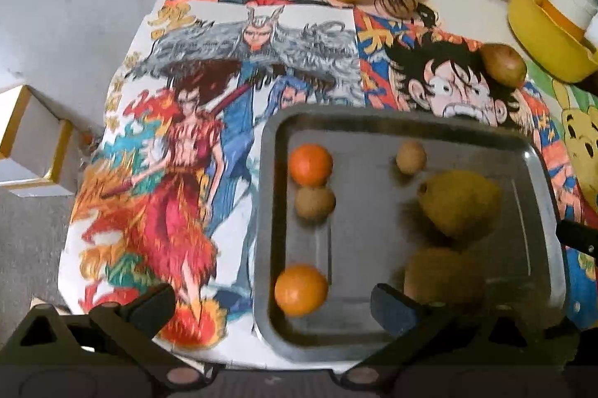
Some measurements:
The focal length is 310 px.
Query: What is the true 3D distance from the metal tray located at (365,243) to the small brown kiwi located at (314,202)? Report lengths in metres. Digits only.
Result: 0.053
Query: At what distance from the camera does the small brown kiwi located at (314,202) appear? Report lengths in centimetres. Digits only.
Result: 21.3
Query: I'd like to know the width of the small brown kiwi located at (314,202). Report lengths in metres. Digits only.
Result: 0.029
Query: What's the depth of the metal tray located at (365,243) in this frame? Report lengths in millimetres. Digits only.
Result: 226
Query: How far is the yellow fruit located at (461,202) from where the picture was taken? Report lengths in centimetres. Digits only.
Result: 18.7
